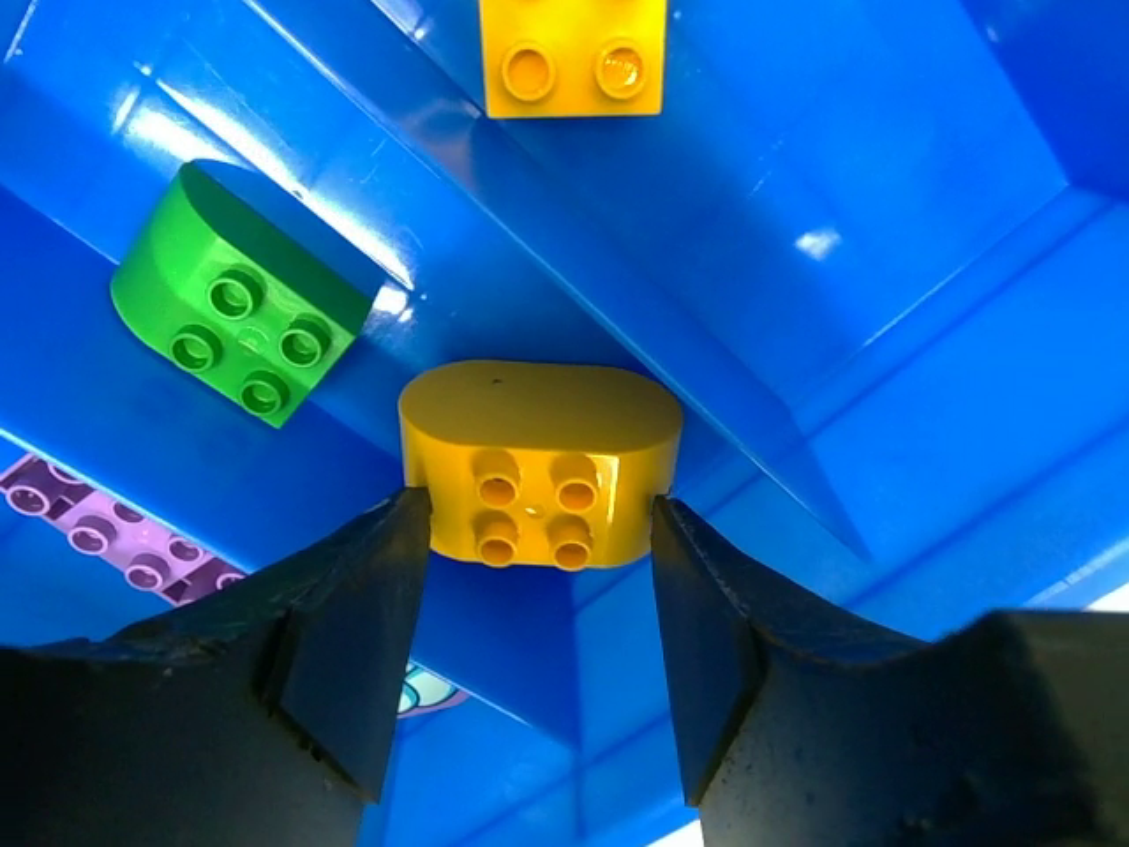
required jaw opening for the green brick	5 centimetres
